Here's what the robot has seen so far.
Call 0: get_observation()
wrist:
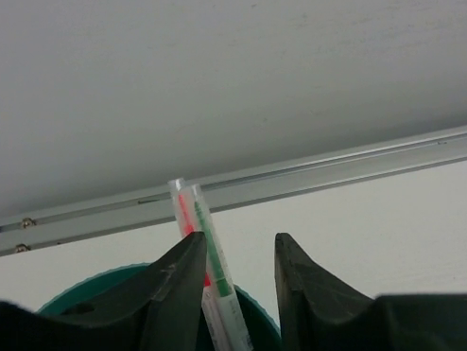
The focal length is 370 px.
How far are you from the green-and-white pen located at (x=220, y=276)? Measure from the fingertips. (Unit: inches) 0.9in
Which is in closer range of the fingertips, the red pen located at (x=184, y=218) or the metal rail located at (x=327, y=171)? The red pen
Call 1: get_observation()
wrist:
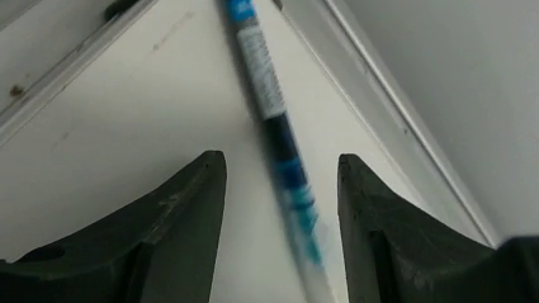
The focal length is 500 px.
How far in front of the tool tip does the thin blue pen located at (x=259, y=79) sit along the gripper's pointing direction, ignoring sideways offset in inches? 1.2in
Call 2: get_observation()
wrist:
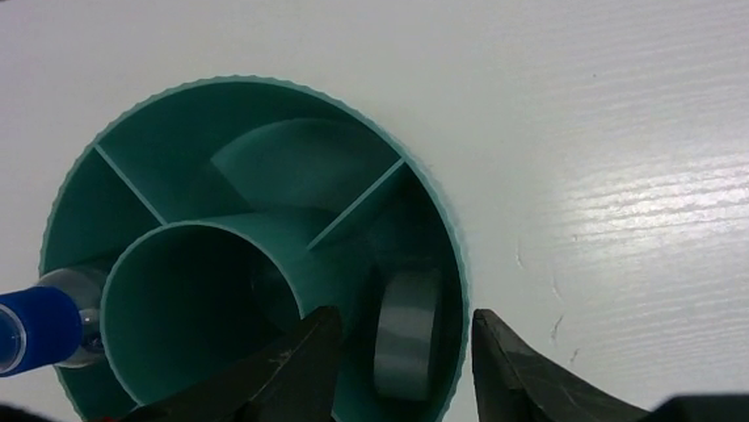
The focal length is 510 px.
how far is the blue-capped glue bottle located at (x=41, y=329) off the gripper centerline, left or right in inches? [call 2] Left 3.8in
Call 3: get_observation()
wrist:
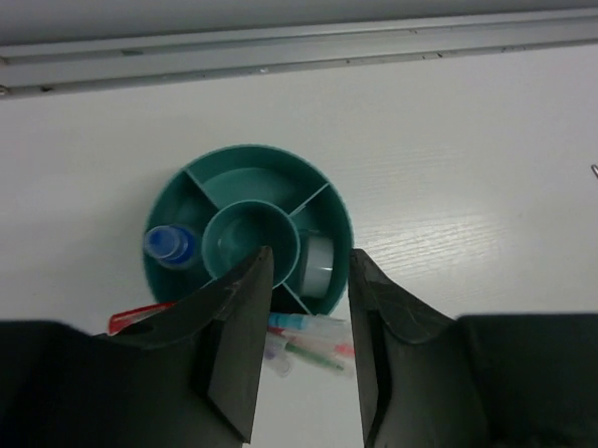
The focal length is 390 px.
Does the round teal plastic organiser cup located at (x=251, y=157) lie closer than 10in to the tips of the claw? Yes
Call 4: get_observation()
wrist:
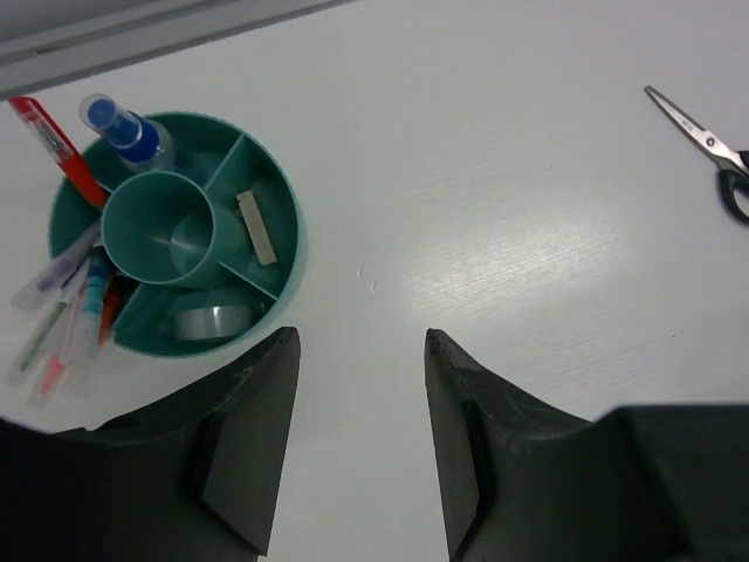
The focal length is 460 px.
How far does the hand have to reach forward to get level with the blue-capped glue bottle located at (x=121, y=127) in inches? 4.6in
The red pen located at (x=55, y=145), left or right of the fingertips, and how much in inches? Left 6.6in
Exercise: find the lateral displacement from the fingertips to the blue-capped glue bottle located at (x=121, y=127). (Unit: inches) Left 4.7in
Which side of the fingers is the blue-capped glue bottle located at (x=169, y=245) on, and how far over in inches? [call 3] Left 3.0in
